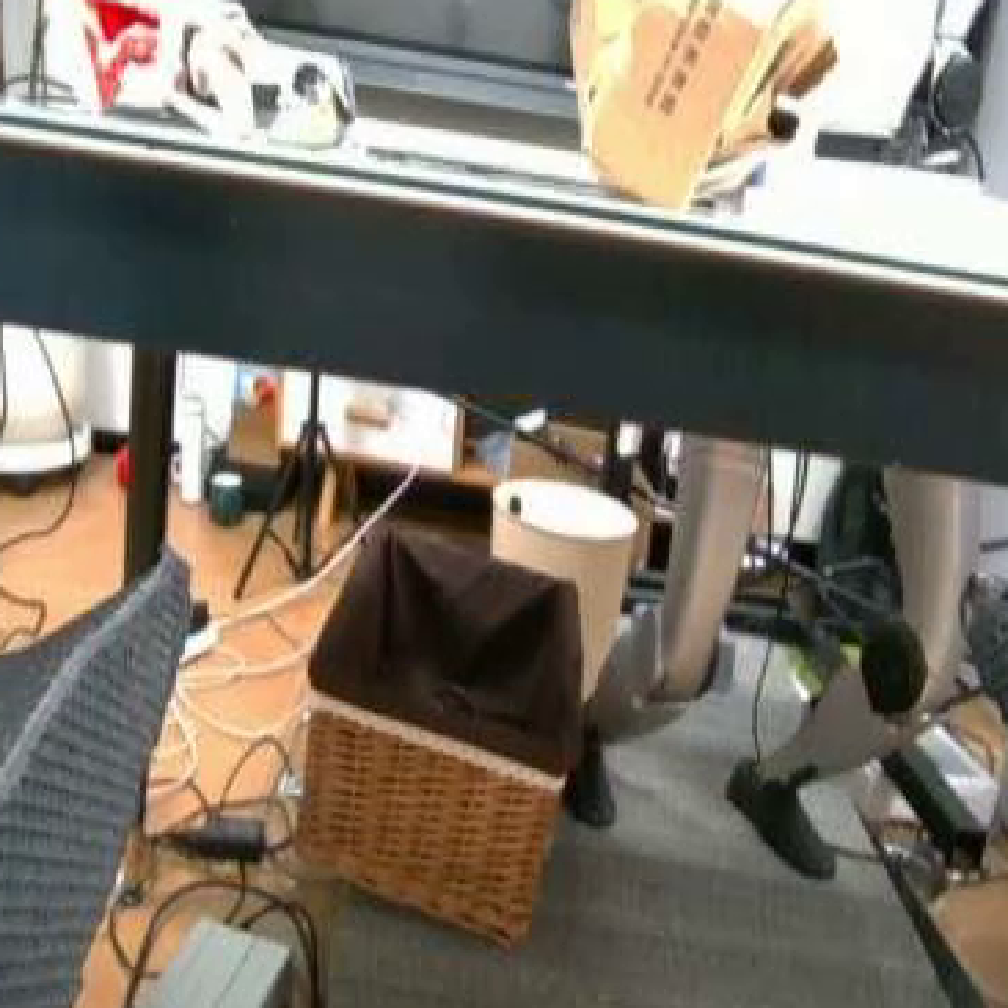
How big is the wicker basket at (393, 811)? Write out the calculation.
True size ~ 29.0 cm
Edges: (305, 780), (542, 864)
Size in pixels = sqrt((542 - 305)**2 + (864 - 780)**2) = 251 px
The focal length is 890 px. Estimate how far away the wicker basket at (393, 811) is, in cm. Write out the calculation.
Distance = focal length * true size / size in pixels = 890 * 29.0 / 251 = 102.8 cm
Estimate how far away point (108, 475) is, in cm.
260.1
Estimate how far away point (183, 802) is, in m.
1.412
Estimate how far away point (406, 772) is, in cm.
103.6
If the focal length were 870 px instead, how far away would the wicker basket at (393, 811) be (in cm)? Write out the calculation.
Distance = focal length * true size / size in pixels = 870 * 29.0 / 251 = 100.5 cm
